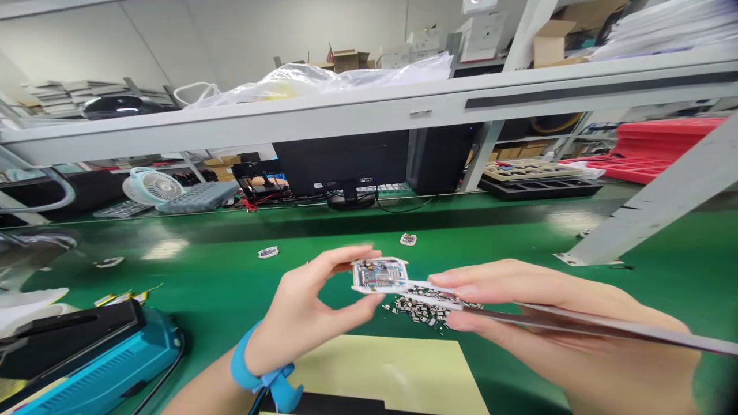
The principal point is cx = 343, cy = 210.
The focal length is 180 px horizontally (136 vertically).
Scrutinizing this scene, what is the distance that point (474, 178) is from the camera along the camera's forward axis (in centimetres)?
66.9

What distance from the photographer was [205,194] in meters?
0.88

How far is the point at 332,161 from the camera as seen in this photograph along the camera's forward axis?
2.083ft

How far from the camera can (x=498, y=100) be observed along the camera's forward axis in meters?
0.20

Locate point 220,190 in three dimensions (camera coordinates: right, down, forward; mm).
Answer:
(-617, -134, 895)

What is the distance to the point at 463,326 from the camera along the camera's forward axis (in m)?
0.09

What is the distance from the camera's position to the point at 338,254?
5.43 inches

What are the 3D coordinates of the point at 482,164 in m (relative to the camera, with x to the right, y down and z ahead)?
(0.488, -0.213, 0.624)

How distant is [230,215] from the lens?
84.2 centimetres

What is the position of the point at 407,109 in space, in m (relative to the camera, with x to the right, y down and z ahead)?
(0.074, -0.153, 0.204)

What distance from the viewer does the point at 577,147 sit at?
228.3 centimetres

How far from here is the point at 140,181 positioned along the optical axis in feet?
2.47
